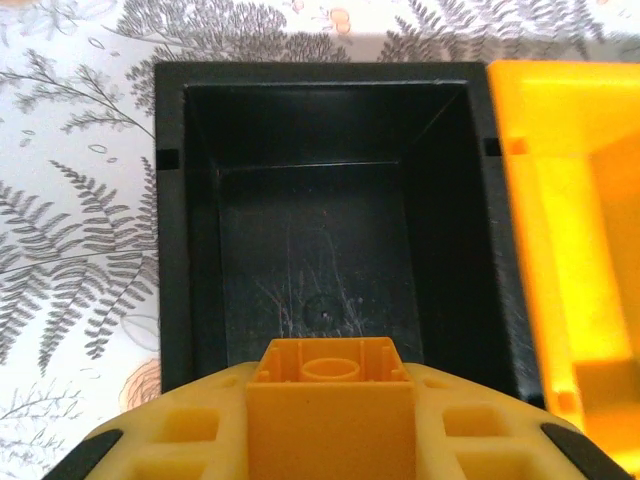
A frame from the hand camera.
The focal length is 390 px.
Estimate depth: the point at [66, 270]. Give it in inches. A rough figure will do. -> Depth: 7 inches.
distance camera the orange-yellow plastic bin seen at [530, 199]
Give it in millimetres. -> It's about 137 millimetres away.
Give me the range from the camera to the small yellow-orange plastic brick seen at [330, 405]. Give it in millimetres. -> That's 63 millimetres.
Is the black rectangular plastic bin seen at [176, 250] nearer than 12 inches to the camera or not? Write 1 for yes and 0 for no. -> 1
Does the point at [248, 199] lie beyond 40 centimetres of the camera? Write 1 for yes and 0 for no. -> 0
